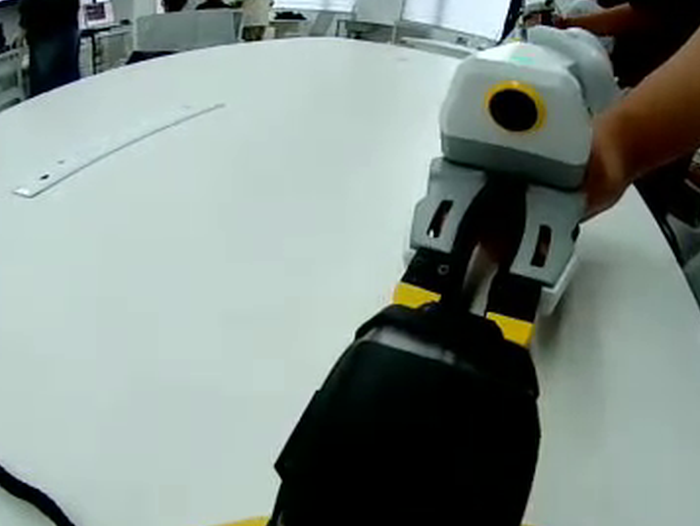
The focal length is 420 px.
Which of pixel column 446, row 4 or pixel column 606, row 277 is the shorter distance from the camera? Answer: pixel column 606, row 277
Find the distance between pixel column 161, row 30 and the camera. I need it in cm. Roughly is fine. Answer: approx. 149 centimetres
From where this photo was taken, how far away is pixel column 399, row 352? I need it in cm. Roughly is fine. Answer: approx. 7 centimetres
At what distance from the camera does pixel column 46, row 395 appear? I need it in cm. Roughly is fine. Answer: approx. 14 centimetres
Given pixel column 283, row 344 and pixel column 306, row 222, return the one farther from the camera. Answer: pixel column 306, row 222
